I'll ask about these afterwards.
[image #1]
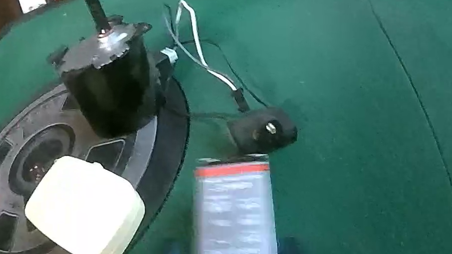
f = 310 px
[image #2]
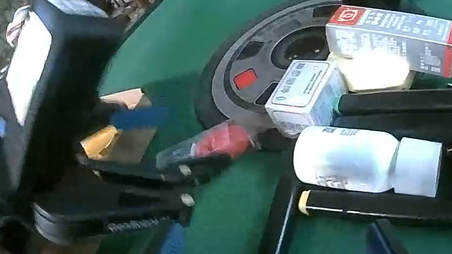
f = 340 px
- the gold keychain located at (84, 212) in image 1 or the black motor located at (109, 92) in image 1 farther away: black motor
